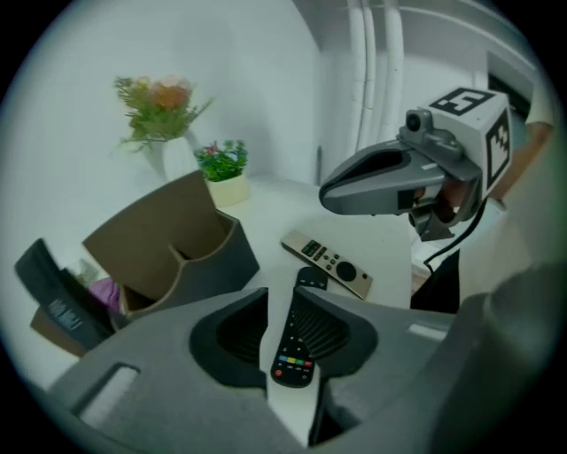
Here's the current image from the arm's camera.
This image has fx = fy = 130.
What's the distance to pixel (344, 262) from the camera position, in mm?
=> 203
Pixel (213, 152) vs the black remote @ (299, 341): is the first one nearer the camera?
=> nope
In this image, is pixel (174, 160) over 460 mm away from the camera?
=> nope
